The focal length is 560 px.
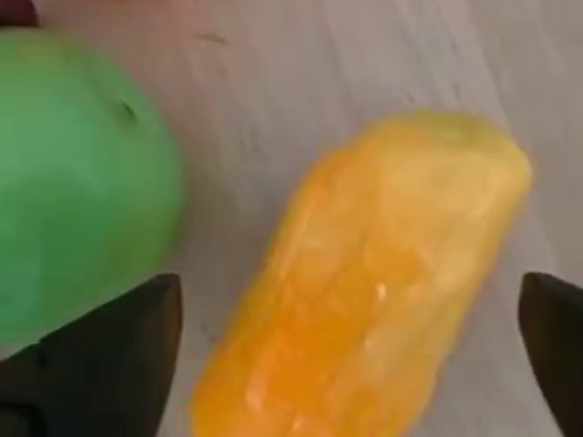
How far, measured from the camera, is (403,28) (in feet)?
0.60

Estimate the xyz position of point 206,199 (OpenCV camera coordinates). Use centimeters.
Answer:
(-2.8, -0.7, 18.8)

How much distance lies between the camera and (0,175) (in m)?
0.12

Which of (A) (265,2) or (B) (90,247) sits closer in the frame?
(B) (90,247)

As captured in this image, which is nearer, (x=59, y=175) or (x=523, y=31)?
(x=59, y=175)

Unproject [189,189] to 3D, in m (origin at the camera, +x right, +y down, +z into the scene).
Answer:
(-0.034, -0.010, 0.188)

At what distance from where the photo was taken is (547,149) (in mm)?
183

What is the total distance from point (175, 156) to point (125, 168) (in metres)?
0.03

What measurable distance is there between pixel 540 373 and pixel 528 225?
9.6 centimetres

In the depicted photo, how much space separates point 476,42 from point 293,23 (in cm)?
6.1

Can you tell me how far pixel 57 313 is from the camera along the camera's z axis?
0.442ft

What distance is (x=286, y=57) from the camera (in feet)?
0.61

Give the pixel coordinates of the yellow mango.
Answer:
(371, 289)

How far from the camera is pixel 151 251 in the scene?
0.15 m

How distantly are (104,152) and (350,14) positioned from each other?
100mm

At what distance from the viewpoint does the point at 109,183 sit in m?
0.13

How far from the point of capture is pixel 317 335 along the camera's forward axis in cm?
13.2
